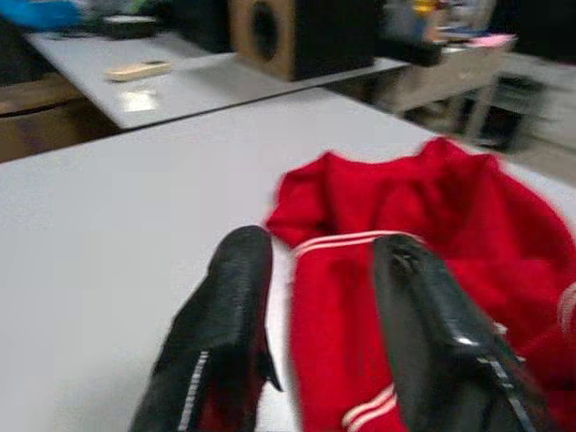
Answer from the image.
What depth would a depth sensor at the camera report for pixel (252, 272)?
Answer: 7.4 centimetres
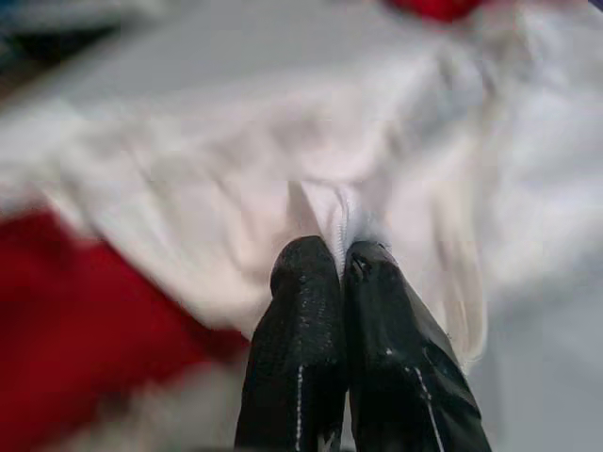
What depth would a depth sensor at the camera report for pixel (79, 219)?
Answer: 21.2 centimetres
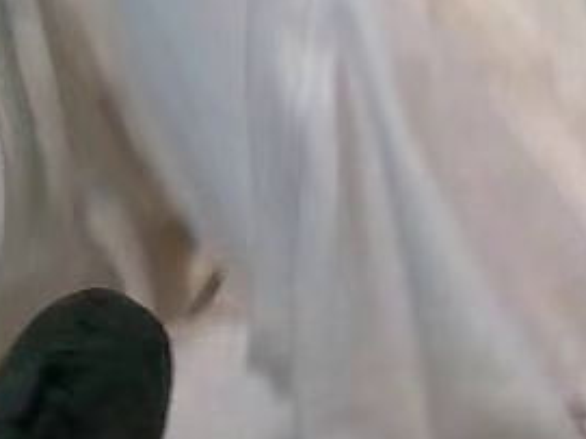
What depth would a depth sensor at the camera report for pixel (143, 418)?
Answer: 8.6 centimetres
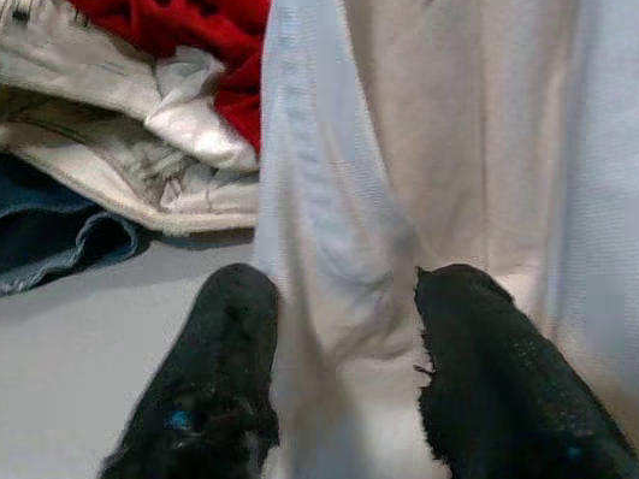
What depth would a depth sensor at the camera report for pixel (28, 16)?
Answer: 27.8 centimetres
